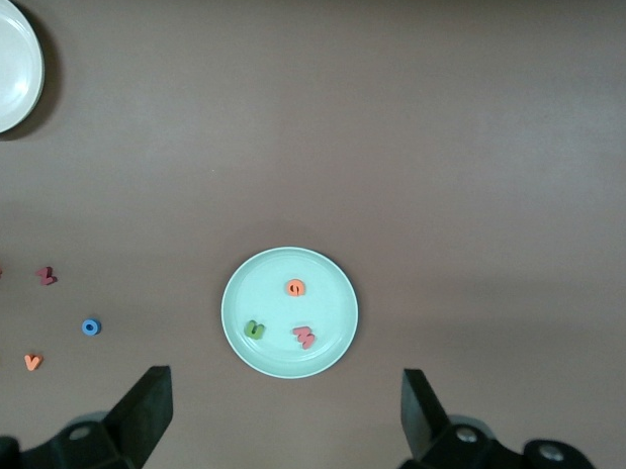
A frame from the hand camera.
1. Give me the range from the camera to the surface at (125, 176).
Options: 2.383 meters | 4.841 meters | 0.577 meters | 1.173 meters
0.577 meters
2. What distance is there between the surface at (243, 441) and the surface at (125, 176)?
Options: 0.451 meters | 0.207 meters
0.451 meters
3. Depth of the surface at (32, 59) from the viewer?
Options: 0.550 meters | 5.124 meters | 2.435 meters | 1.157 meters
0.550 meters
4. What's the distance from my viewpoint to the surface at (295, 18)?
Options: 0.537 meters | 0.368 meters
0.537 meters
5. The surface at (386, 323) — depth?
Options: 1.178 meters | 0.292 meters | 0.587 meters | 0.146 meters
0.587 meters
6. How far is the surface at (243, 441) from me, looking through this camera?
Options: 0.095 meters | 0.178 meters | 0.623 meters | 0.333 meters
0.623 meters
